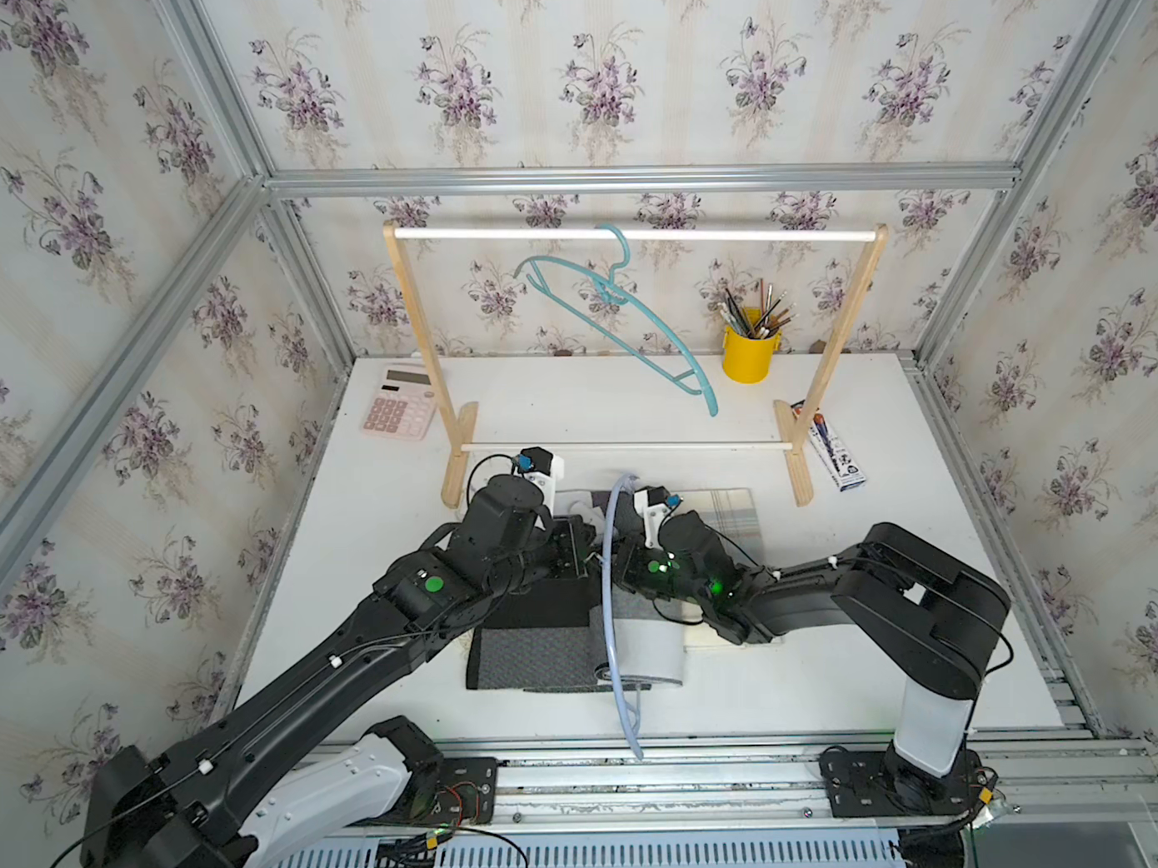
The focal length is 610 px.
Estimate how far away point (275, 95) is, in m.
0.885
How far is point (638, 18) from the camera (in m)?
0.828
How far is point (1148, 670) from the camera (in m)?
0.775
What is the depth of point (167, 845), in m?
0.374
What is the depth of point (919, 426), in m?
1.132
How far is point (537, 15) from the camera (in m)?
0.822
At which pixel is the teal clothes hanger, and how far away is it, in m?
(679, 381), 0.819 m
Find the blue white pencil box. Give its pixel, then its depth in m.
(846, 471), 1.045 m
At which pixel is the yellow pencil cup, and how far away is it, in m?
(747, 360), 1.167 m
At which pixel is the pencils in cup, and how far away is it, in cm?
(771, 315), 114.1 cm
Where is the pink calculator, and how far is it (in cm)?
(401, 403), 112.9 cm
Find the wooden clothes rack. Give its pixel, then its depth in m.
(792, 428), 1.104 m
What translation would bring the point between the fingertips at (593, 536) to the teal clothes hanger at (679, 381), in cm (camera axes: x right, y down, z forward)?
11.3, -19.7, 5.5
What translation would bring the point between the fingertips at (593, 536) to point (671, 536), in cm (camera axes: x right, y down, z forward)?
9.4, -0.9, -4.3
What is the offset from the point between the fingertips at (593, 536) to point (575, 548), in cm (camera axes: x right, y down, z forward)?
-1.6, -0.9, -10.8
